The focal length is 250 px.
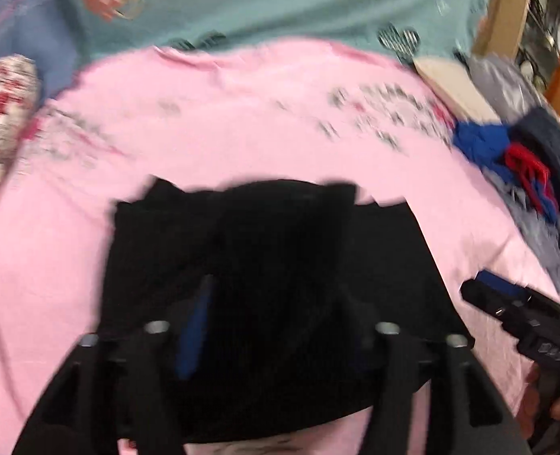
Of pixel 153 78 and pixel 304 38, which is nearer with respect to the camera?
pixel 153 78

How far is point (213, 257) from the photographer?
0.607ft

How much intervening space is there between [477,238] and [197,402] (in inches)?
14.10

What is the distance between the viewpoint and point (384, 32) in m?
0.489

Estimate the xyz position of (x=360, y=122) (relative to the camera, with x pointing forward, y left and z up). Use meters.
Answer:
(0.352, -0.129, 0.165)

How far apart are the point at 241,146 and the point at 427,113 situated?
16.31 inches

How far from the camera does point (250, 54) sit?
1.305 feet

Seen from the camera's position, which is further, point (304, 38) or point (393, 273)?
point (304, 38)

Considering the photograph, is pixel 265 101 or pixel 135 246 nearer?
pixel 135 246

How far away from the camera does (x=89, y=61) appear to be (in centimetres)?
36.3

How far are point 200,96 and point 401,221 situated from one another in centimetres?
33.1

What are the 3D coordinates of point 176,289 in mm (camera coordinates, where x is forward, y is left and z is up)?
(173, 78, -48)

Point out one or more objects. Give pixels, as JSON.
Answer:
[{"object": "pants", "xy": [271, 243]}]

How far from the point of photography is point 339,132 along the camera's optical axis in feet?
1.081

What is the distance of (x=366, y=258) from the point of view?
21.9cm

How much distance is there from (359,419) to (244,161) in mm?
284

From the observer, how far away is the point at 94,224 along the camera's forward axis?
0.215 meters

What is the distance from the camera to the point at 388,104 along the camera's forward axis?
0.399m
